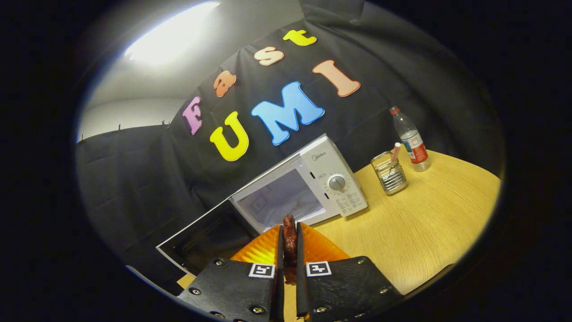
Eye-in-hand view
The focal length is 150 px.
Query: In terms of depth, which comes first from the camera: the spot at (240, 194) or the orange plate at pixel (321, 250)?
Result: the orange plate at pixel (321, 250)
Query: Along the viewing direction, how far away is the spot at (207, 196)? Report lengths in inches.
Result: 40.8 inches
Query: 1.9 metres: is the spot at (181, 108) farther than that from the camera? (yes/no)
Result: no
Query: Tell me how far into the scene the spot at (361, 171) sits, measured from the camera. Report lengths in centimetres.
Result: 59.5 centimetres
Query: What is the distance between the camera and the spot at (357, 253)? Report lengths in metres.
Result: 0.224 metres
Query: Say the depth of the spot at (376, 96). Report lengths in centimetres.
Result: 60.2 centimetres
